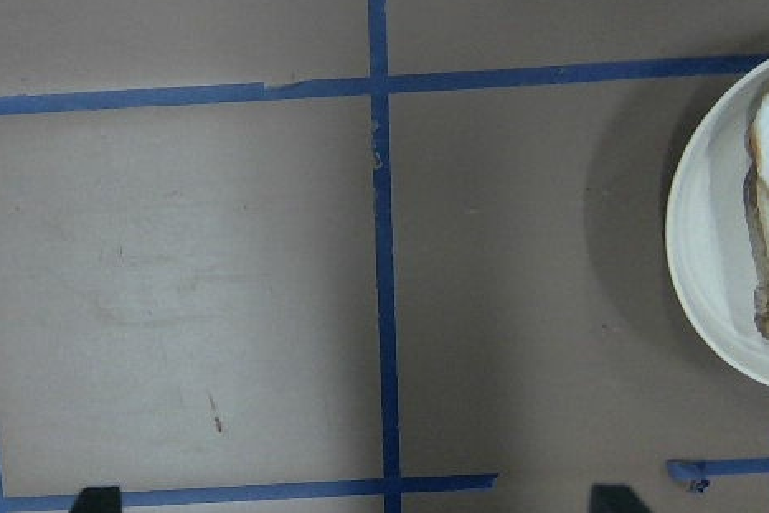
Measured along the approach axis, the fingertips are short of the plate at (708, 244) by 27.8 cm.
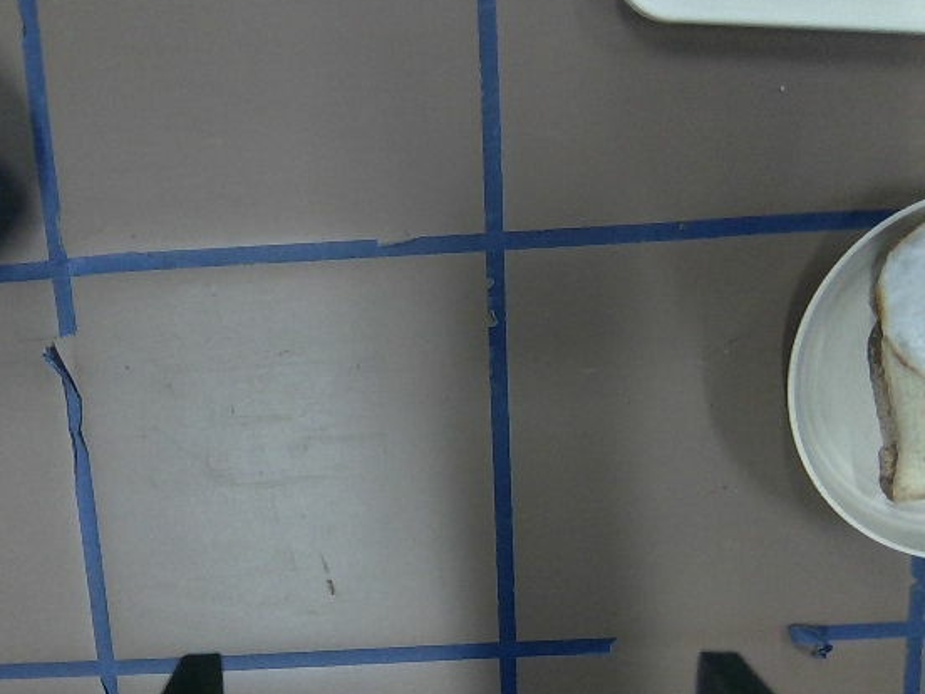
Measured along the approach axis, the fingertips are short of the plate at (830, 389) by 27.5 cm.
